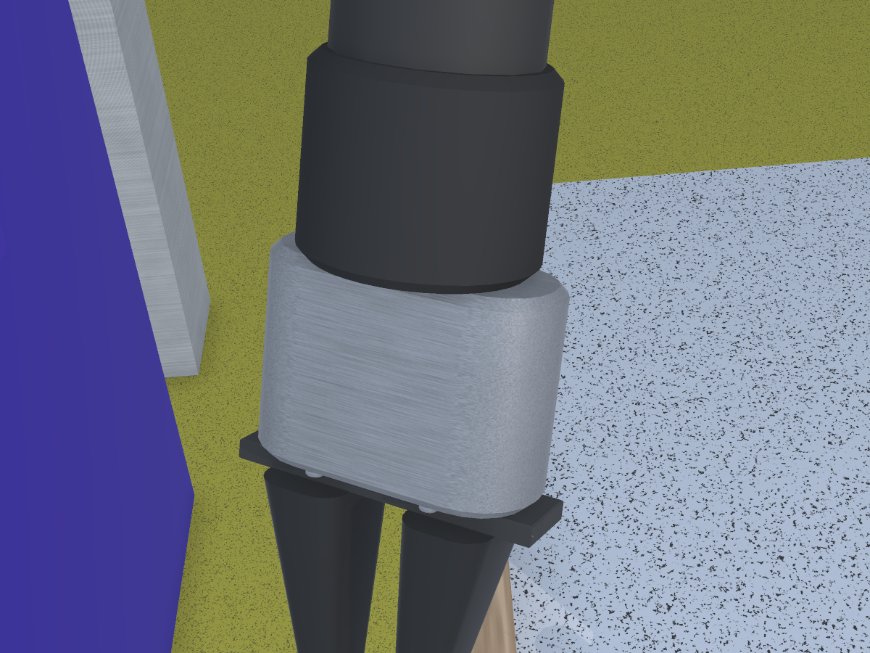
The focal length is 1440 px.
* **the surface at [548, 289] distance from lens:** 0.35 meters
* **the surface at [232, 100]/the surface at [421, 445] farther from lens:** The surface at [232, 100]
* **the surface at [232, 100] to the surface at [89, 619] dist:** 1.51 meters
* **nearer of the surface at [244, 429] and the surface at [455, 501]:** The surface at [455, 501]
